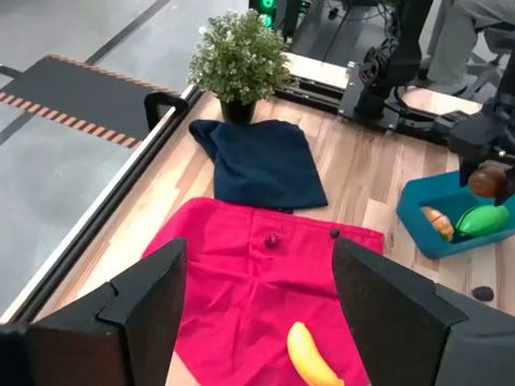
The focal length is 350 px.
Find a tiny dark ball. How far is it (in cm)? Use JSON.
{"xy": [484, 291], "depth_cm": 52.9}
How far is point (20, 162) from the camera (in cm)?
177.2
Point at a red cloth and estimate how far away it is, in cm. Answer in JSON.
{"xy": [260, 287], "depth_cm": 51.8}
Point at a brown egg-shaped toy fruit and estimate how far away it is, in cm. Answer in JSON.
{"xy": [439, 220], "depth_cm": 57.6}
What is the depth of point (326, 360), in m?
0.476
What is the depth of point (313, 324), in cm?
50.3
